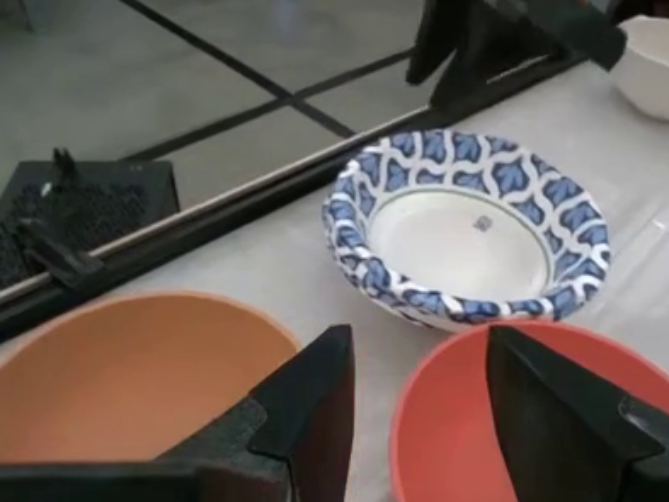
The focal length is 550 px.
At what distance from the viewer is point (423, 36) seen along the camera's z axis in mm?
356

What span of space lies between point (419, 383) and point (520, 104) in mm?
441

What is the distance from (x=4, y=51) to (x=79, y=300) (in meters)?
2.233

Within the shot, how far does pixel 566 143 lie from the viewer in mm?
540

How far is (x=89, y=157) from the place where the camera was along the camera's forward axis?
167.6 centimetres

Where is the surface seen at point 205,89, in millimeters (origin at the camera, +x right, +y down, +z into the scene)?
(-461, -582, 2018)

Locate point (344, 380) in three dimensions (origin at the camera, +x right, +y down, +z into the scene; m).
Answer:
(0.002, 0.020, 0.086)

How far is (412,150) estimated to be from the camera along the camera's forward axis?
1.354ft

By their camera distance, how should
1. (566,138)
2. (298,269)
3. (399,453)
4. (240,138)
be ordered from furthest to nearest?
(240,138)
(566,138)
(298,269)
(399,453)

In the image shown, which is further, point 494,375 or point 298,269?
point 298,269

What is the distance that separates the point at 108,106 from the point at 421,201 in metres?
1.746

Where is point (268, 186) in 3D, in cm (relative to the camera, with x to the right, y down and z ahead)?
(-5.1, -5.1, 43.7)

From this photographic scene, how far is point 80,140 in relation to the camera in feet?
5.683

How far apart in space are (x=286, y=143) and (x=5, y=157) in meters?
0.814

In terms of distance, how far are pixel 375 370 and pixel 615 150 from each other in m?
0.371

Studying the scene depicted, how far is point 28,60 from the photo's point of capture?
210.4cm

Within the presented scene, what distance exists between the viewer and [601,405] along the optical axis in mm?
69

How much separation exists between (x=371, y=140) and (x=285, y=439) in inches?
17.72

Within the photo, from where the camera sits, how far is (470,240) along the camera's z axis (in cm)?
38.4

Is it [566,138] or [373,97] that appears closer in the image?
[566,138]

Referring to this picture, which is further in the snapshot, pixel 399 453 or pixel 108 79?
pixel 108 79

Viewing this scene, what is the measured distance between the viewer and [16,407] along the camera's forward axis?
0.800 ft

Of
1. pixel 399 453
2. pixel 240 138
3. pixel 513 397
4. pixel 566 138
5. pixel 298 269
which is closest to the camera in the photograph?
pixel 513 397
